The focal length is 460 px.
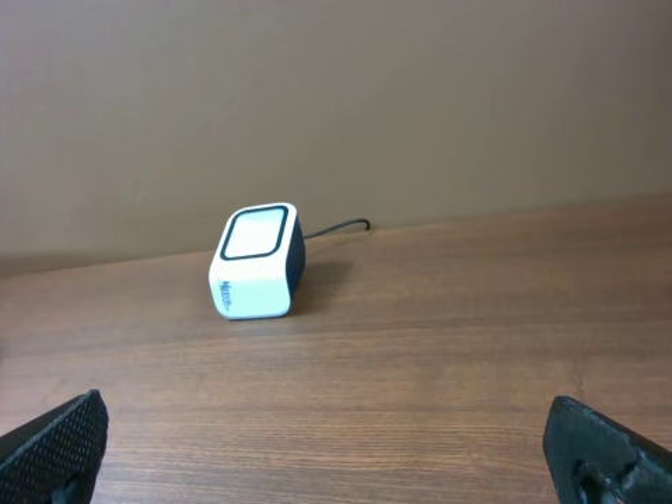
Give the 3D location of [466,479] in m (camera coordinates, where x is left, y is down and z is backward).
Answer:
(-0.079, 0.138, -0.277)

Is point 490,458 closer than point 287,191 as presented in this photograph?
Yes

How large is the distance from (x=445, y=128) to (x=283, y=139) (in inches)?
8.15

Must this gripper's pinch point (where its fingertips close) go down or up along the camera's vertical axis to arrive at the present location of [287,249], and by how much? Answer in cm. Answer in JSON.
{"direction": "up", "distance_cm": 3.7}

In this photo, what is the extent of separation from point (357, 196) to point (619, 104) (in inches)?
12.56

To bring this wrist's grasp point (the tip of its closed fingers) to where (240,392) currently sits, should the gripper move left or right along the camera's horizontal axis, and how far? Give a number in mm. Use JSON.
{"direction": "left", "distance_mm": 81}

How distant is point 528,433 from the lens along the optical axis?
297mm

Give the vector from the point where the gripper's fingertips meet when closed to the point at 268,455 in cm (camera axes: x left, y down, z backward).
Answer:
(4.7, 11.2, -23.0)

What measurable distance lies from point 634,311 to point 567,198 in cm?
22.8

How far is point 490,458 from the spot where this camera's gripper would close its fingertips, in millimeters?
235

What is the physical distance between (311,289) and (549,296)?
24.7 centimetres

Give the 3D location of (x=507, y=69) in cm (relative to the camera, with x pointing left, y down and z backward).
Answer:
(-19.2, -20.5, -51.1)

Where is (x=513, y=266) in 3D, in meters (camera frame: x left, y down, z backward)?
(-0.184, 0.015, -0.476)

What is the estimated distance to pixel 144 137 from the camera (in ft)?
2.063

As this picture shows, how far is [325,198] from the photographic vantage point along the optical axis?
0.625 metres

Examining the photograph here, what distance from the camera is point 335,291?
0.510m

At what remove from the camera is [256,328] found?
1.562 feet

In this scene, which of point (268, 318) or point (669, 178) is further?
point (669, 178)

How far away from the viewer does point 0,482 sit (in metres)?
0.064

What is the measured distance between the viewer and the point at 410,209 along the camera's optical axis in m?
0.611

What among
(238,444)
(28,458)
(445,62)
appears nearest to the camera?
(28,458)

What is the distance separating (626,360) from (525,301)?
99 mm

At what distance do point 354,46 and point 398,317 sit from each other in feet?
1.038

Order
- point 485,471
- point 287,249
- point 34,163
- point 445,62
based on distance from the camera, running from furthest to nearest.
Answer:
point 34,163 → point 445,62 → point 287,249 → point 485,471

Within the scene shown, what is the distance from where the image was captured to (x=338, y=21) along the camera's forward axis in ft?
1.702

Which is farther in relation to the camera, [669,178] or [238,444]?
[669,178]

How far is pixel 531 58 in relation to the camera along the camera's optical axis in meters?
0.502
